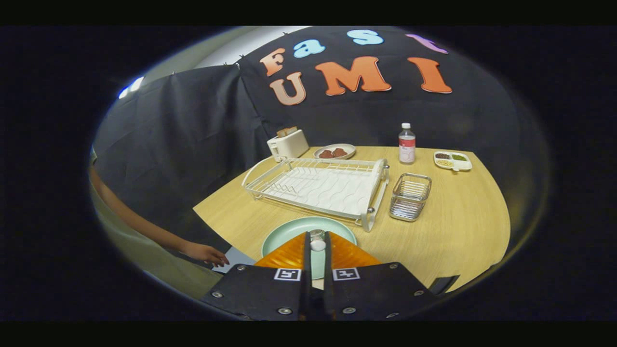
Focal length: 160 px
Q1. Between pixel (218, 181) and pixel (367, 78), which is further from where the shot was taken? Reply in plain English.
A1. Between pixel (367, 78) and pixel (218, 181), the one lying at greater depth is pixel (218, 181).

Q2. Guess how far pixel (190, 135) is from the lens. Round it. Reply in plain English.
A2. The camera sees pixel (190, 135) at a depth of 0.77m.

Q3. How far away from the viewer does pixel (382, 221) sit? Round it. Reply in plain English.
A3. The camera is separated from pixel (382, 221) by 0.33m.

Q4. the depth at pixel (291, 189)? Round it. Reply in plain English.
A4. Relative to the camera, pixel (291, 189) sits at a depth of 0.57m.

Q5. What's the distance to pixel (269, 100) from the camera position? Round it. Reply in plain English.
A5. The depth of pixel (269, 100) is 0.95m.

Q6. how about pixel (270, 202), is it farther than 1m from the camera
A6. No.

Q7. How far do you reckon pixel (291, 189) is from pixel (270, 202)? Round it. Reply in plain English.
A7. The direct distance between pixel (291, 189) and pixel (270, 202) works out to 0.09m.

